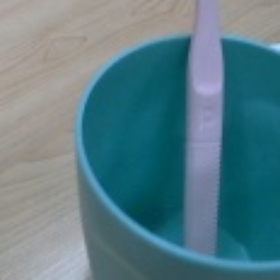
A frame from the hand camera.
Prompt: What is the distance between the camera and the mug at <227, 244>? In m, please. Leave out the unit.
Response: 0.235

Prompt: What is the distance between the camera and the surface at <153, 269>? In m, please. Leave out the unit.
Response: 0.139

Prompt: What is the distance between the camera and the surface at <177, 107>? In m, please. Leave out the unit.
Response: 0.199

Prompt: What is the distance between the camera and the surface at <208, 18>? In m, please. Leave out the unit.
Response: 0.171

